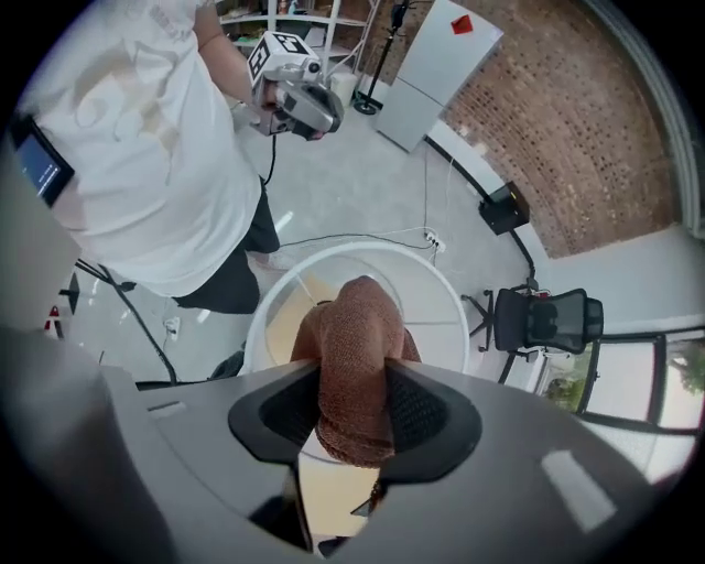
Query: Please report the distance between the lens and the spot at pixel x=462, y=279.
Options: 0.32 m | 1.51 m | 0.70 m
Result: 1.51 m
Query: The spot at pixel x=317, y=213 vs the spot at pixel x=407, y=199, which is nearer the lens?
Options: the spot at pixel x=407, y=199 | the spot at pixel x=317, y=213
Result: the spot at pixel x=317, y=213
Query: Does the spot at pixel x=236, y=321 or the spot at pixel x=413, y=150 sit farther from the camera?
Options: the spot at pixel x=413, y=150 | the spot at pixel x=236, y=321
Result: the spot at pixel x=413, y=150
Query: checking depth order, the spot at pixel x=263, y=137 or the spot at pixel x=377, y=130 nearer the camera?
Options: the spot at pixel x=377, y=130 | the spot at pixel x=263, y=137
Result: the spot at pixel x=263, y=137
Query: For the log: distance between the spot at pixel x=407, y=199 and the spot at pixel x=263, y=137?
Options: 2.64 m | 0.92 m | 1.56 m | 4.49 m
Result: 1.56 m
